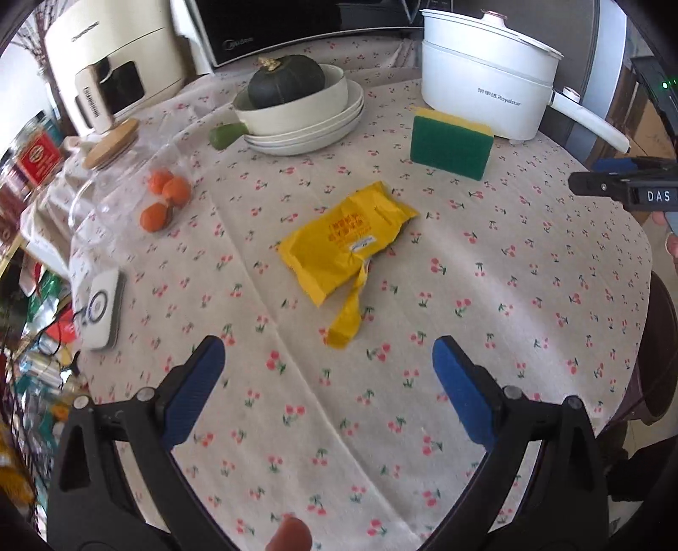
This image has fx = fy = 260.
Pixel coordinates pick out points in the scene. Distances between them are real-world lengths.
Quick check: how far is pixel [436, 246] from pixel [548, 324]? Somewhere around 4.9 inches.
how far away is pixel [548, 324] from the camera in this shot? About 6.0 inches from the camera.
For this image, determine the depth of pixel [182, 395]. 2.7 inches.
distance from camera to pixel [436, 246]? Pixel [436, 246] sits about 8.5 inches away.
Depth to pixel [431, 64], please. 10.7 inches.
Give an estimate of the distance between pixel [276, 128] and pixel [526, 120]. It's about 13.7 inches.
